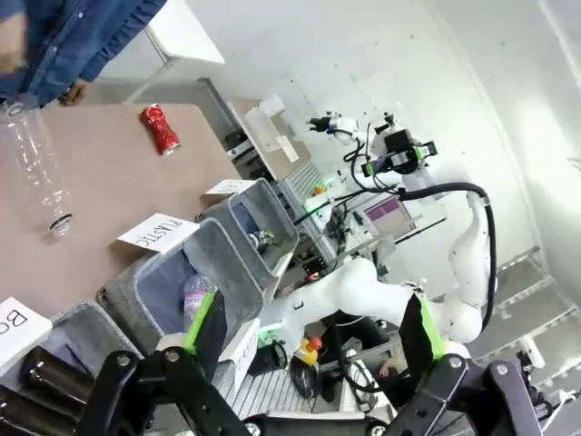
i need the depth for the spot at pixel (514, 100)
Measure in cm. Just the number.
225

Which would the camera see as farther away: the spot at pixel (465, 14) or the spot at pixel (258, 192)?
spot at pixel (465, 14)

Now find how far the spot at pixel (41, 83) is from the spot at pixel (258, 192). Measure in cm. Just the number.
67

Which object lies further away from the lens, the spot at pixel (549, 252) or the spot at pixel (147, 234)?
spot at pixel (549, 252)

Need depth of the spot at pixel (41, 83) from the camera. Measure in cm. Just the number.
47

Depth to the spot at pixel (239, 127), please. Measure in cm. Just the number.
355

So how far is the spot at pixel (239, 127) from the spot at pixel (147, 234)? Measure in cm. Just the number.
323

